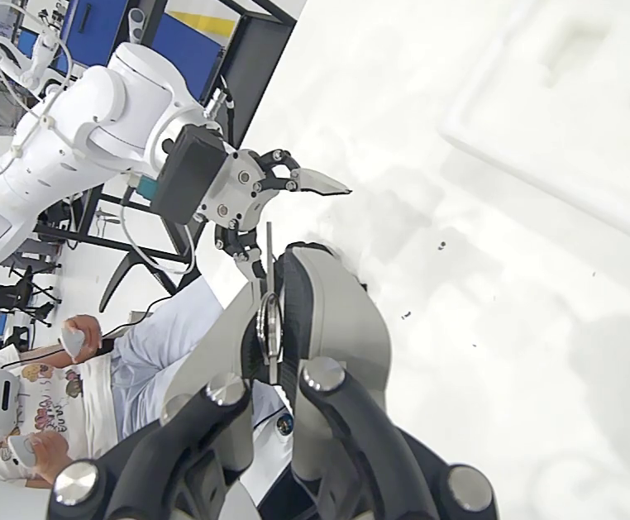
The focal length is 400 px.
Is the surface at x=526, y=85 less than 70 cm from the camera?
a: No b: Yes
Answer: b
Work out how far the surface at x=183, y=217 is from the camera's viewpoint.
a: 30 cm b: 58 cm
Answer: a
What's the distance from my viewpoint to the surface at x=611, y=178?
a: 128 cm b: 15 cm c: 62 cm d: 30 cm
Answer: d
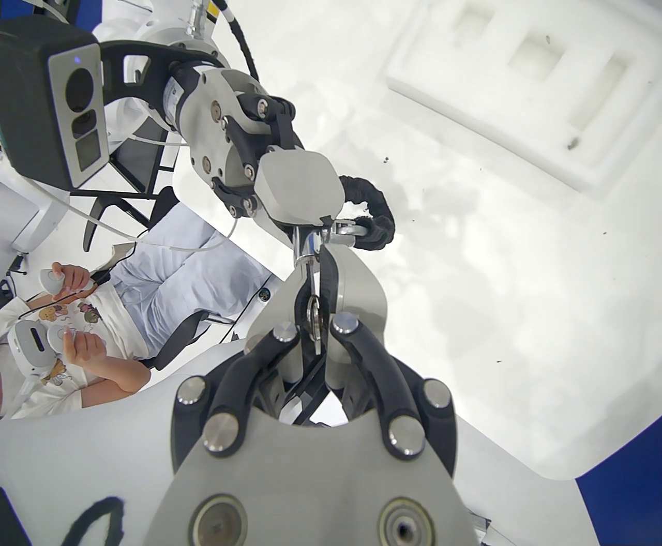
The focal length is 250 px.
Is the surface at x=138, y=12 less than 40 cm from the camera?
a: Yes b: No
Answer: a
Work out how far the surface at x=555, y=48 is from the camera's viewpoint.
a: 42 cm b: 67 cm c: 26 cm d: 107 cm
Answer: c
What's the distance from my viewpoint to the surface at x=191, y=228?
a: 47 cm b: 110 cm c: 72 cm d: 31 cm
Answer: c
